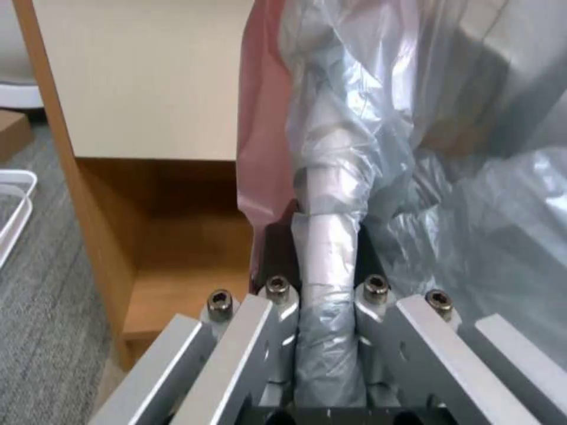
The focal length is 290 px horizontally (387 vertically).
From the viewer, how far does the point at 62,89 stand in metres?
0.224

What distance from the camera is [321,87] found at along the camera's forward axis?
104 mm

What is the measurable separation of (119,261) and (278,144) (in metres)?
0.345

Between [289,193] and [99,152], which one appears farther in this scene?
[99,152]

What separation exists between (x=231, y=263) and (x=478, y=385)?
0.451m

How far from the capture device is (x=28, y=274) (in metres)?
0.511

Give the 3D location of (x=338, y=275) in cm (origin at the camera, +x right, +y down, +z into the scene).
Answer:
(1.8, 1.5, 9.6)

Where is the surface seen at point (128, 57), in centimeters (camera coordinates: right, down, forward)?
(-11.9, -9.1, 22.0)

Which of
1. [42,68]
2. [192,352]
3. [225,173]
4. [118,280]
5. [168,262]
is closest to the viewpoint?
[192,352]

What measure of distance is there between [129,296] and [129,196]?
11.0 centimetres

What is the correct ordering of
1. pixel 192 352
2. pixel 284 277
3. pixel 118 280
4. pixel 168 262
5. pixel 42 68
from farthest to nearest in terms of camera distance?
pixel 168 262
pixel 118 280
pixel 42 68
pixel 284 277
pixel 192 352

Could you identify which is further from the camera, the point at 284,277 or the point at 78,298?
the point at 78,298

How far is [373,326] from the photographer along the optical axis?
0.091m

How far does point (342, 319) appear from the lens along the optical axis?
0.093 metres

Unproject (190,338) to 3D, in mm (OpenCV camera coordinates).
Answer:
(-26, 26, 81)

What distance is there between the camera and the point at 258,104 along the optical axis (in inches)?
4.82

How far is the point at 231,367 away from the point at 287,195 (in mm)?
68

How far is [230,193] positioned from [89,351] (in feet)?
1.040

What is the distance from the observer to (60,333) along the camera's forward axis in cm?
45.1

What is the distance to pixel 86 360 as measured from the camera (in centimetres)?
43.0

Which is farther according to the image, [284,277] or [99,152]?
[99,152]

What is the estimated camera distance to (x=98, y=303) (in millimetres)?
492

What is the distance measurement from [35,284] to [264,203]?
1.870 ft
